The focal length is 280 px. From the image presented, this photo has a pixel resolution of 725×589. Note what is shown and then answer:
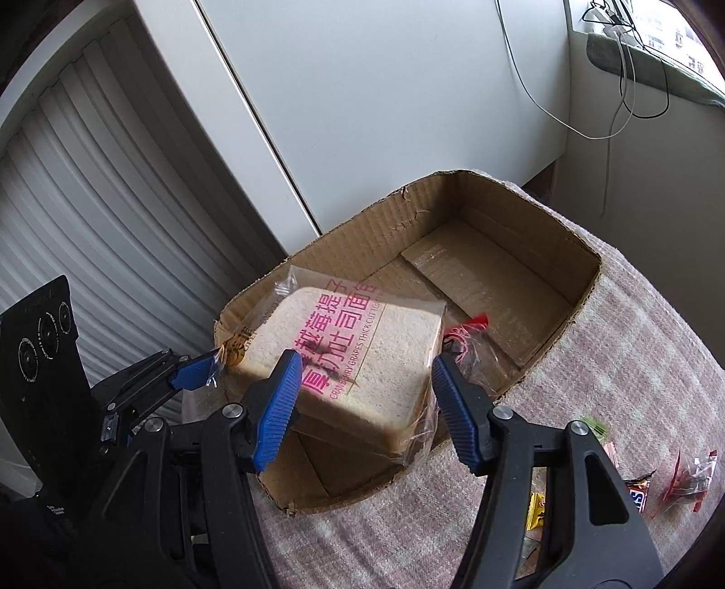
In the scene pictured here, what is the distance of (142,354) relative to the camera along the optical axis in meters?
0.370

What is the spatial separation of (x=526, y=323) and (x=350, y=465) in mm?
170

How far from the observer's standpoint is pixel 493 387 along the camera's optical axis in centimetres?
17.3

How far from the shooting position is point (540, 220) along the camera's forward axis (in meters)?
0.182

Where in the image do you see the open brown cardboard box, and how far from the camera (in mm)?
[535, 290], 205 mm

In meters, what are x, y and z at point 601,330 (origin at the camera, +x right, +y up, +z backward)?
(0.196, -0.036, -0.166)

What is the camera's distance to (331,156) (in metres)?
0.241

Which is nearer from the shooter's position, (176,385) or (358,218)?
(176,385)

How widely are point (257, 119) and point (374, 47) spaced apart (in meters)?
0.128

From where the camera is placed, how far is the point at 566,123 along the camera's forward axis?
42.3 cm

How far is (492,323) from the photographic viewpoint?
7.92 inches

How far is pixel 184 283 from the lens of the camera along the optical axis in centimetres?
36.2

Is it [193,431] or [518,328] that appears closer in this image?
[193,431]

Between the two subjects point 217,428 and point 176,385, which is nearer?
point 217,428

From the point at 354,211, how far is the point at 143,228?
28.3 cm

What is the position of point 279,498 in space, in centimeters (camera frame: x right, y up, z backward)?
(-4.7, -11.8, -11.8)

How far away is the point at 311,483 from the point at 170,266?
0.345 m

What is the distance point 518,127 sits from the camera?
1.156 feet
